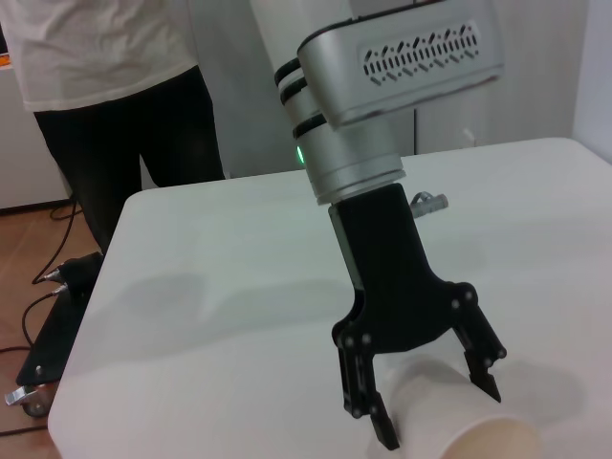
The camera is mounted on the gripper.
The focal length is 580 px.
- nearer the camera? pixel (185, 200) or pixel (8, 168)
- Pixel (185, 200).
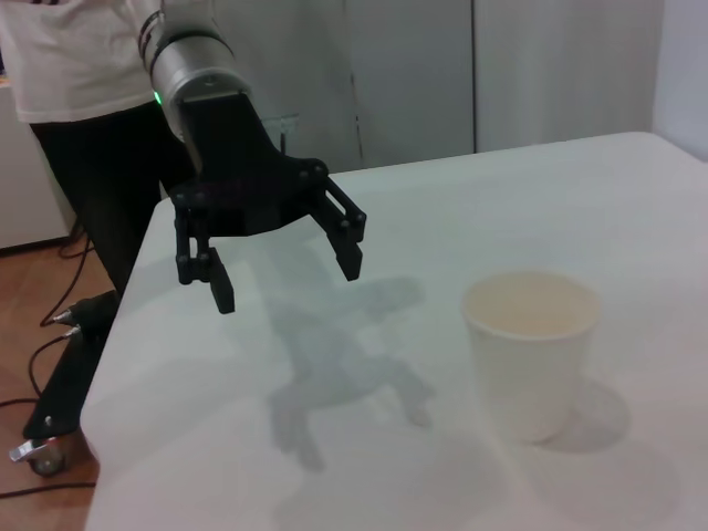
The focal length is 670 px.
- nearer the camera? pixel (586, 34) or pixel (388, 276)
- Pixel (388, 276).
